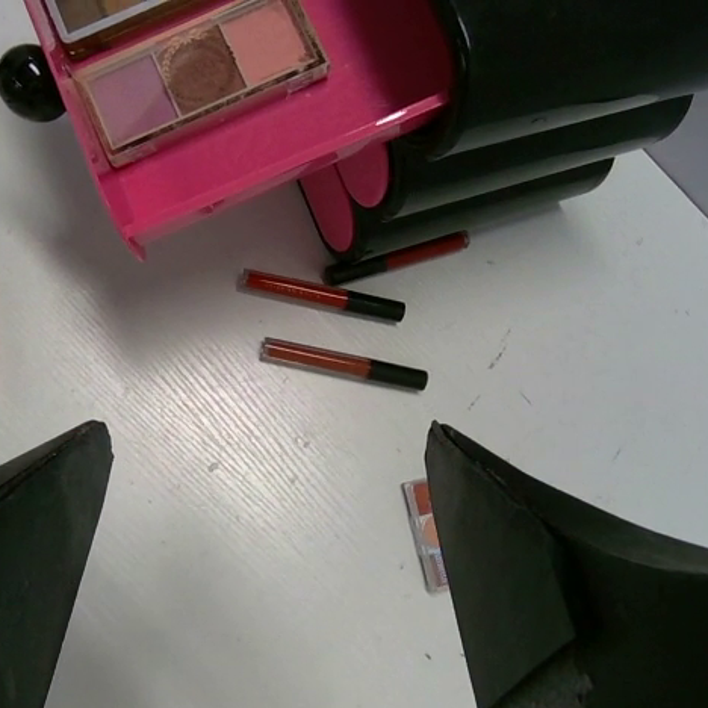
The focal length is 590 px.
Determine the left-right offset of the black knob from the fingertips.
[a] left: 10.5 centimeters [b] right: 10.5 centimeters
a
From the jaws, how far left or right is the small palette at <415, 490>?
[a] left: 8.0 centimeters [b] right: 8.0 centimeters
b
State whether the square palette at <247, 52> appears left or right of the gripper.
[a] left [b] right
a
distance from camera to the black knob?
[a] 70.4 centimeters [b] 24.1 centimeters [c] 49.3 centimeters [d] 34.5 centimeters
b
Going 40 centimeters along the direction the fingers point: short of the square palette at <247, 52> still?
[a] No [b] Yes
a
what is distance of the small palette at <415, 490> to the camera
[a] 23.8 centimeters [b] 53.7 centimeters [c] 35.7 centimeters [d] 80.6 centimeters
c
